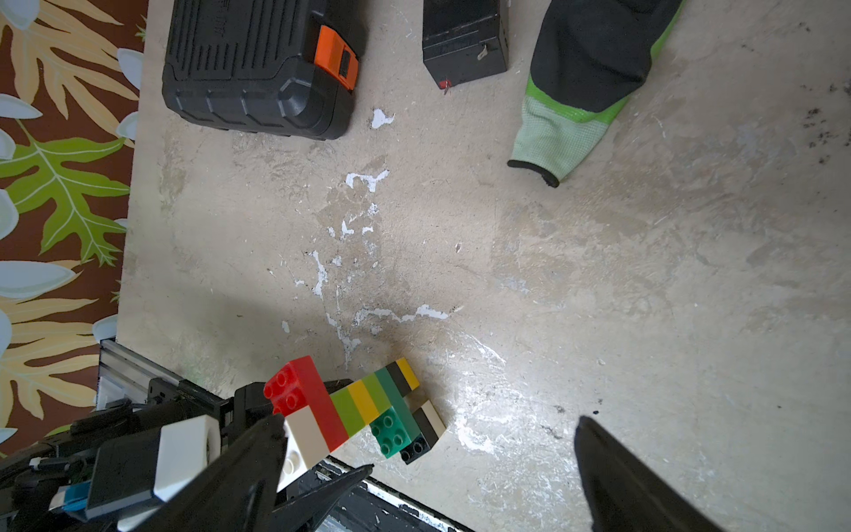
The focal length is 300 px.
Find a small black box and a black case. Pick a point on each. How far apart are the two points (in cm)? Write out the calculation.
Small black box: at (465, 47), depth ≈ 25.5 cm
Black case: at (243, 80), depth ≈ 32.5 cm
Gap across the image ≈ 23.2 cm
Depth gap = 32.5 - 25.5 = 7.0 cm
Total distance = sqrt(gap across the image^2 + depth gap^2) = sqrt(23.2^2 + 7.0^2) = 24.2 cm
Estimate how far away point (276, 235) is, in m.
0.409
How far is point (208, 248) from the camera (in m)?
0.471
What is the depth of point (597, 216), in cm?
25.3
